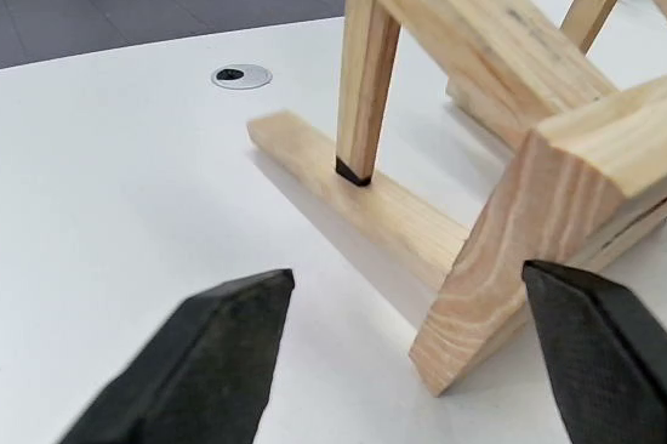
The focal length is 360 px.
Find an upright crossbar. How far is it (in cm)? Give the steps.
Location: (368, 86)
Edges: (340, 75), (389, 78)
Size in the image = sqrt((389 - 340)^2 + (78 - 75)^2) = 49 px
Actual size ≈ 3.0 cm
Distance from the camera = focal length * actual size / size in the image = 360 * 3.0 / 49 = 22.0 cm
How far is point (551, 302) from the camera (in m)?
0.083
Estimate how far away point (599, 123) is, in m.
0.087
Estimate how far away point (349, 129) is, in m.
0.234
